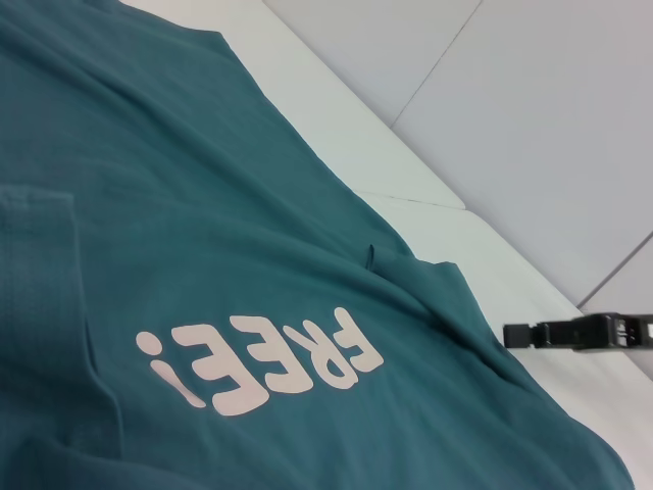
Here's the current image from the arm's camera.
So which is further, the spot at pixel (564, 205) or the spot at pixel (468, 396)? Use a full sentence. Answer: In terms of distance to the camera, between the spot at pixel (564, 205) and the spot at pixel (468, 396) the larger belongs to the spot at pixel (564, 205).
Has the spot at pixel (82, 100) got more than 23 in of space between it and the camera? (yes/no) Answer: No.
Of the spot at pixel (432, 441) and the spot at pixel (532, 210), which has the smaller depth? Use a full sentence. Answer: Between the spot at pixel (532, 210) and the spot at pixel (432, 441), the nearer to the camera turns out to be the spot at pixel (432, 441).
Which has the larger depth value, the spot at pixel (34, 117) or the spot at pixel (164, 313)? Use a full sentence. Answer: Seen from the camera, of the spot at pixel (34, 117) and the spot at pixel (164, 313) the further one is the spot at pixel (34, 117).
